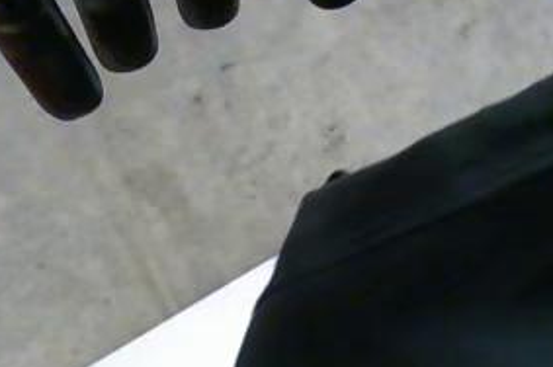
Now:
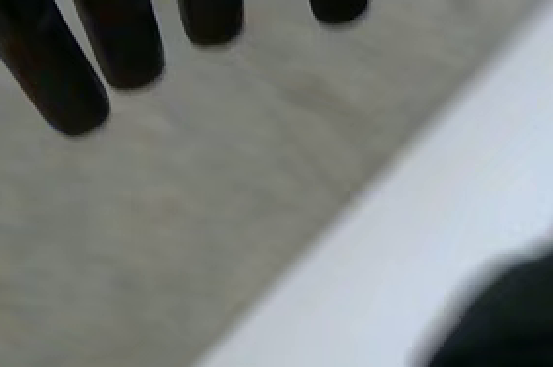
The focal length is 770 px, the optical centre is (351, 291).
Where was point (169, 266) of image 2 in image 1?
out of view
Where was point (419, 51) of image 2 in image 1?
[277, 175]
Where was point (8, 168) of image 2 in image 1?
out of view
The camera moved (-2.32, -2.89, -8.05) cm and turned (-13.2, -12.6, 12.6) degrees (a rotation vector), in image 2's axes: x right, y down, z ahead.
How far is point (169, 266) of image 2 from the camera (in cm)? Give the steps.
In image 1: out of view, so can't triangulate
Depth by eye ≈ 67.1 cm
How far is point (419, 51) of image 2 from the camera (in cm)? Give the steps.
In image 1: (277, 175)
Lens distortion: small
Without the rotation = (277, 175) rotated by (13.2, 12.6, -12.6) degrees = (402, -14)
Parallax in y = -14 − 51 = -65 px
Pixels from centre = -14 − 291 = -305 px
Depth = (focal length × move down − pixels from centre × move ahead) ÷ parallax = (770 × (-2.89) − (-305) × (-8.05)) ÷ (-65) = (-2225.3 − 2455.25) ÷ (-65) = -4680.55 ÷ (-65) = 72.0 cm
